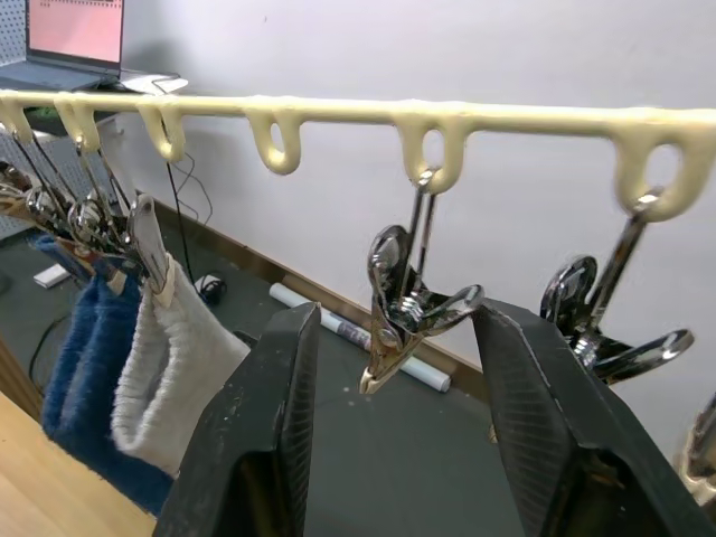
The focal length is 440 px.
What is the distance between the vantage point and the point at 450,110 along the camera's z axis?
0.329 feet

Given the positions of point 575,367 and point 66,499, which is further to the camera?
point 66,499

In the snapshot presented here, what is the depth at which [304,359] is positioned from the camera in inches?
3.12

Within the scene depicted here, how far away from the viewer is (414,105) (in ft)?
0.34

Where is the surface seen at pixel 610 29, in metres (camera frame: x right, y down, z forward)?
(0.361, -0.337, 0.615)

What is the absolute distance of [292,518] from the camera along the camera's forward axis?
0.213ft

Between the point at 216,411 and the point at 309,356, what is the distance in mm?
24

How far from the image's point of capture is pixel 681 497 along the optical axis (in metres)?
0.06

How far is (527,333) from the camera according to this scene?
77 mm

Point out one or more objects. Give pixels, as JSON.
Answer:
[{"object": "grey sock", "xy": [169, 357]}, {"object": "bare metal clip", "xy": [408, 303]}, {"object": "hanger bar", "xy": [505, 111]}]

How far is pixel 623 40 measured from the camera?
2.010 ft

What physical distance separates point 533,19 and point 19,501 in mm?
820

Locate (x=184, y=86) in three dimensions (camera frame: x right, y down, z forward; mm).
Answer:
(-400, -404, 980)

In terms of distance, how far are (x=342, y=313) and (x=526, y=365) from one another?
116.2cm

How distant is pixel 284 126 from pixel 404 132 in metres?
0.04

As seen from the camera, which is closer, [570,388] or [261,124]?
[570,388]

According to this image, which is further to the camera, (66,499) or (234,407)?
(66,499)

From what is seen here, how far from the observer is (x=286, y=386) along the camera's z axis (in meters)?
0.07
